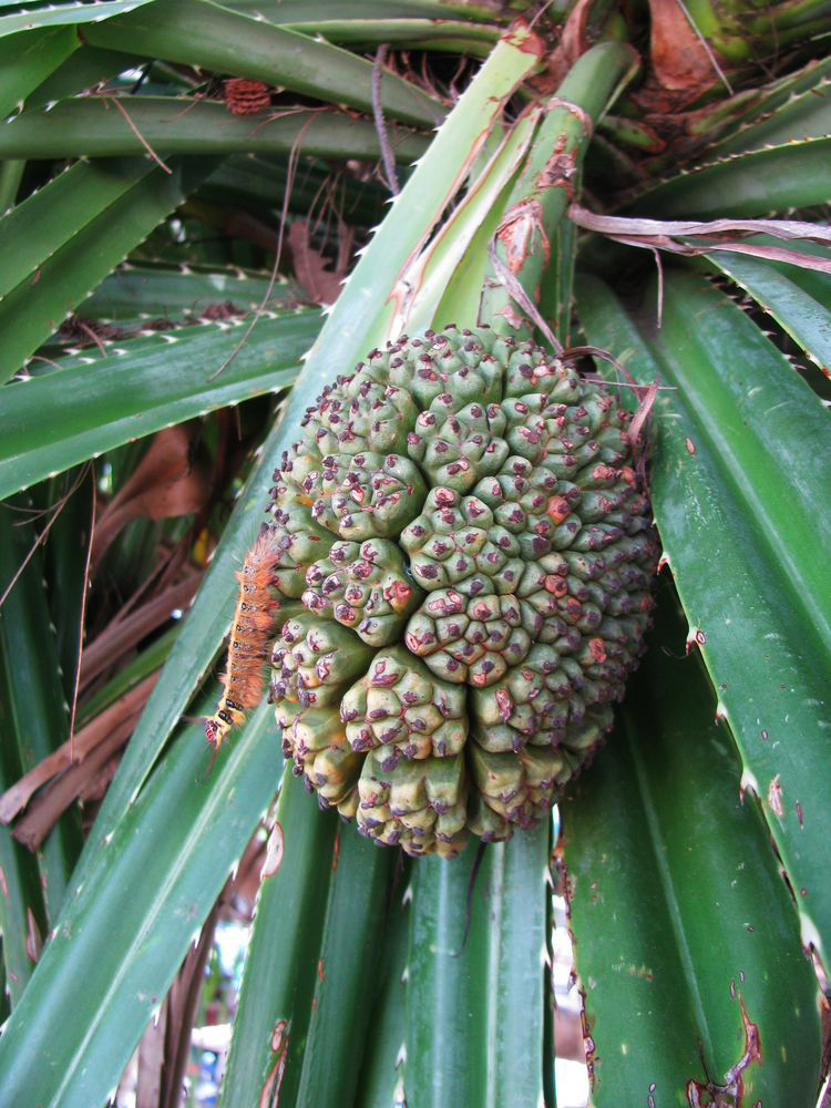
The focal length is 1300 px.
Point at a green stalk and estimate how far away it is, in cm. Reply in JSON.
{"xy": [551, 180], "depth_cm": 53.7}
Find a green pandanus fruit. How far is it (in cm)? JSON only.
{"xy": [457, 588], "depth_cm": 43.9}
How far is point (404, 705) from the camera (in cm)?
43.2
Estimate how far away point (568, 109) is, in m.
0.558
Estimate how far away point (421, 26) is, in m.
0.638
